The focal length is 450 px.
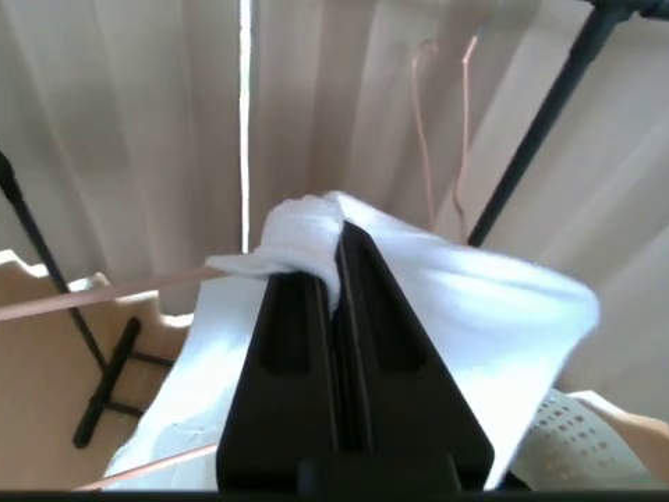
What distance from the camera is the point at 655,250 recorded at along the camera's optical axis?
88.3cm

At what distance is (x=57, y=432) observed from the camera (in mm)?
1180

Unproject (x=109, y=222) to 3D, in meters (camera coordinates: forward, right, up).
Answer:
(1.113, -0.579, 0.073)

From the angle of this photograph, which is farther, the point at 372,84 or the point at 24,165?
the point at 24,165

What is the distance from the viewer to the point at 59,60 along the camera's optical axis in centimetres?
76.5

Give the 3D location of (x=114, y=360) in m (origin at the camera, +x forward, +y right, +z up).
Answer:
(1.317, -0.668, -0.335)

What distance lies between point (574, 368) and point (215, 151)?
3.565 feet

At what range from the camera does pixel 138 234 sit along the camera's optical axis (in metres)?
1.132

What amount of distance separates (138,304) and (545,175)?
1.263m

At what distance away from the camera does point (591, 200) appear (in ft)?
2.706

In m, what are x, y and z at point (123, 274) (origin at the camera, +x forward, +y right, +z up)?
(1.306, -0.635, -0.070)

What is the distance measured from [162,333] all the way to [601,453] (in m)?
1.245

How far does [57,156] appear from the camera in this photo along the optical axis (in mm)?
955

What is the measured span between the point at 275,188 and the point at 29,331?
3.389ft

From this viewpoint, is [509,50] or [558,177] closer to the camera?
[509,50]

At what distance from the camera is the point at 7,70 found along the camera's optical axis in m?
0.800

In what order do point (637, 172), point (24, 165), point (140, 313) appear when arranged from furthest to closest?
point (140, 313)
point (24, 165)
point (637, 172)

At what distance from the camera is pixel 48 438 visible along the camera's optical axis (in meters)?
1.167

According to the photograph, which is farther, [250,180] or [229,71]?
[250,180]

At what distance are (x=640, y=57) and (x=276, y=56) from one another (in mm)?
504

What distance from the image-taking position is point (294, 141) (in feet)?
2.737

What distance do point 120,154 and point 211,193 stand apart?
8.11 inches

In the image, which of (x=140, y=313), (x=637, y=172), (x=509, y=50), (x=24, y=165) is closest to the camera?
(x=509, y=50)
